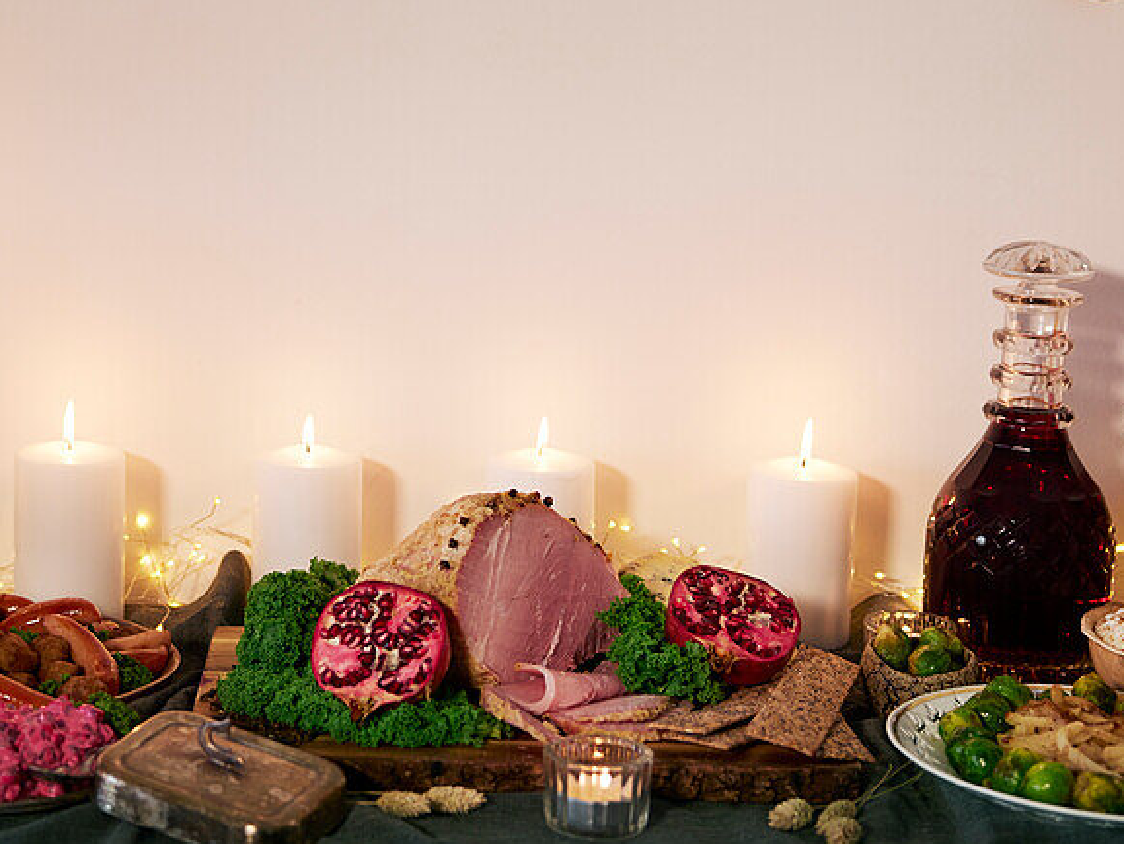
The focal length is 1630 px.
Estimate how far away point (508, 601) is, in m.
1.280
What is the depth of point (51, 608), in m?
1.380
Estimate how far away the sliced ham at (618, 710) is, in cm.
121.7
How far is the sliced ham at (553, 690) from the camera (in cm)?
124.0
